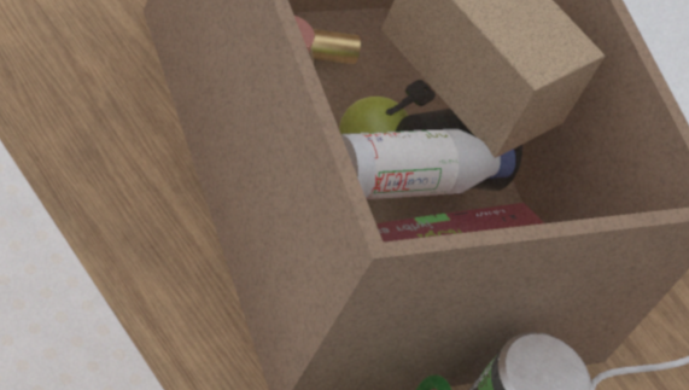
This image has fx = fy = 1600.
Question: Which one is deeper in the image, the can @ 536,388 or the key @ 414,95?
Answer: Between the key @ 414,95 and the can @ 536,388, the greater distance from the camera belongs to the key.

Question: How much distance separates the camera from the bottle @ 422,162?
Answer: Looking through the camera, the bottle @ 422,162 is about 122.6 cm away.

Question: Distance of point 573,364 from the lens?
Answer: The estimated depth of point 573,364 from the camera is 119.4 cm.

